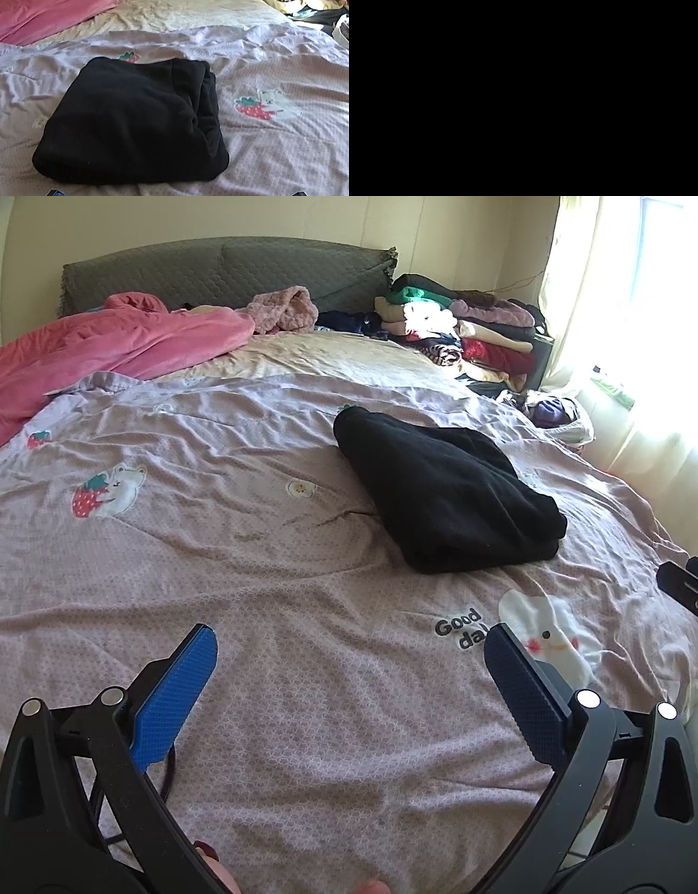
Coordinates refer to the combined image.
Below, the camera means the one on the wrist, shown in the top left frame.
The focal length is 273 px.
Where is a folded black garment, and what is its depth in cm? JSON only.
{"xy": [135, 123], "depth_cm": 27.6}
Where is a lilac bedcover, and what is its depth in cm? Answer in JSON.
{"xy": [335, 148], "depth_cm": 28.7}
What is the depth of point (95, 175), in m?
0.27
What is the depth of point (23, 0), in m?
0.99
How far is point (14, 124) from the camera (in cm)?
39.2
